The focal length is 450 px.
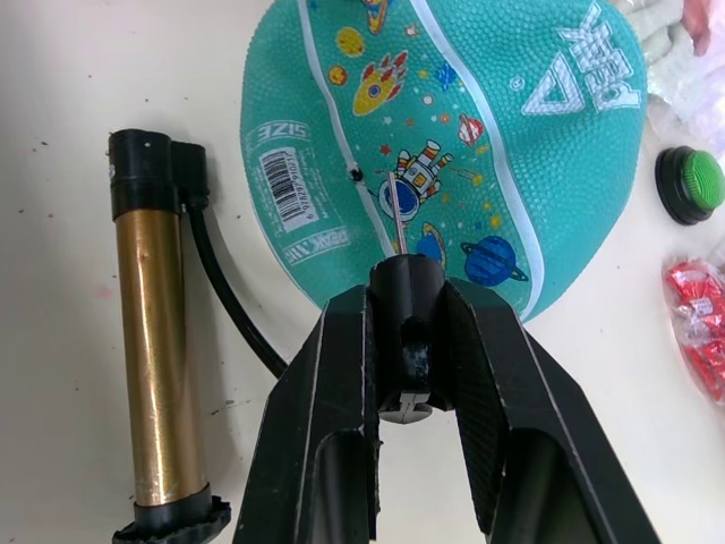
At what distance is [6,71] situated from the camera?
20.1 centimetres

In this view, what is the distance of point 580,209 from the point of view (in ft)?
0.52

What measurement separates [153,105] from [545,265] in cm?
20.8

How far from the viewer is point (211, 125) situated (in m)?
0.24

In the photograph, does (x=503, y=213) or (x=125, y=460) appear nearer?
(x=503, y=213)

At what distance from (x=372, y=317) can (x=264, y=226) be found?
106 millimetres

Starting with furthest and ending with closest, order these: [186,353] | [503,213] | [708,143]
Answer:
[708,143] > [186,353] > [503,213]

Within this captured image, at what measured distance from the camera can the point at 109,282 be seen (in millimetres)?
210

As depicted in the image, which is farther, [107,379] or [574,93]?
[107,379]

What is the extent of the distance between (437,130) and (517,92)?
0.03 metres

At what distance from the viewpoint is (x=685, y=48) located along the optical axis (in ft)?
1.46

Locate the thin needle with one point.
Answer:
(395, 209)

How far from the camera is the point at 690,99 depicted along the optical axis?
17.57 inches

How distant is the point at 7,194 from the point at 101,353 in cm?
8.2

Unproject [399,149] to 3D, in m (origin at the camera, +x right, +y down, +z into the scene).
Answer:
(0.016, -0.049, 0.182)

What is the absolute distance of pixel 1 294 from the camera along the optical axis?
0.622 ft

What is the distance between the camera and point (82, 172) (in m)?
0.21

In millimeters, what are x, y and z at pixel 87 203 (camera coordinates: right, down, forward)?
(-132, -31, 210)
